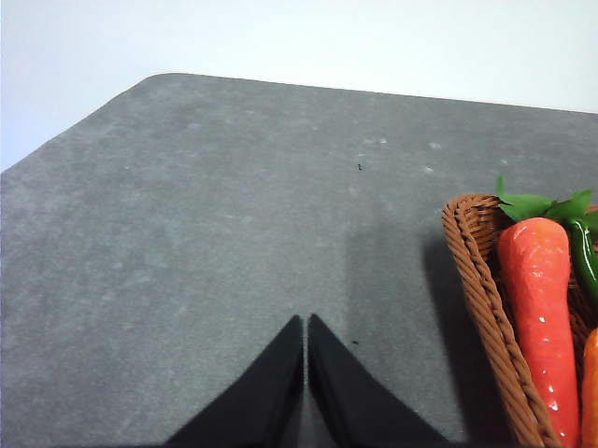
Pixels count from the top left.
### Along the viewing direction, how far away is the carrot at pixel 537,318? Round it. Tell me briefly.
Approximately 9in.

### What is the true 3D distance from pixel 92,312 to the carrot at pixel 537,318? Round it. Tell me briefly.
Around 11in.

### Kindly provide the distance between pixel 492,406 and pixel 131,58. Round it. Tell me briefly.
Approximately 29in.

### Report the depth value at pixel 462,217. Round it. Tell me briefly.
About 11in.

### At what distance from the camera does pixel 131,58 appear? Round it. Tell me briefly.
Roughly 28in.

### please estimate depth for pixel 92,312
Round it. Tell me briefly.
Looks like 11in.

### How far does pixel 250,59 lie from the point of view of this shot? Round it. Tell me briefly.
Estimated at 28in.

